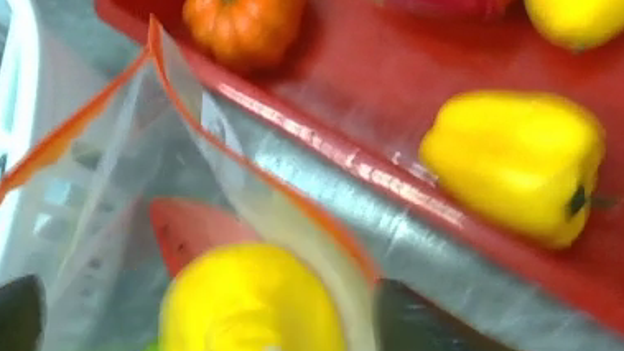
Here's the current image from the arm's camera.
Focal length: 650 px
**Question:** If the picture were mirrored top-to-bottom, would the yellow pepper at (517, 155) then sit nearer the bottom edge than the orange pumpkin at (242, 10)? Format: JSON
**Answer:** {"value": "no"}

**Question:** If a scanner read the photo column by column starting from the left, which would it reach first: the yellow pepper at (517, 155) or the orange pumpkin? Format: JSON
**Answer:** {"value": "the orange pumpkin"}

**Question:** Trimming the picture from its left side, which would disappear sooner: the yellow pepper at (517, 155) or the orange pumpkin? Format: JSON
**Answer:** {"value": "the orange pumpkin"}

